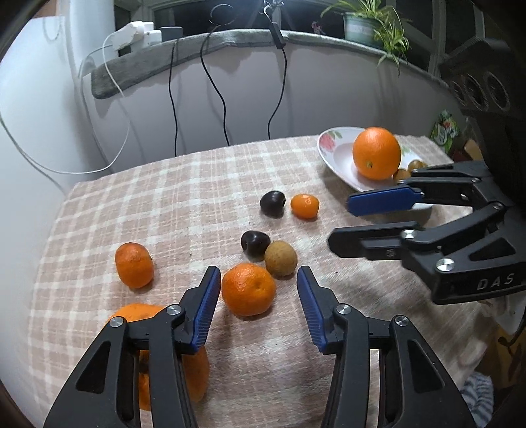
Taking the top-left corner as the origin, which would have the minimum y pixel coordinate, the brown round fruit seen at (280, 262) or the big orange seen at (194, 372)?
the brown round fruit
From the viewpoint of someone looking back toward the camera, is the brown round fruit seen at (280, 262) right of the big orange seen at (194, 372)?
no
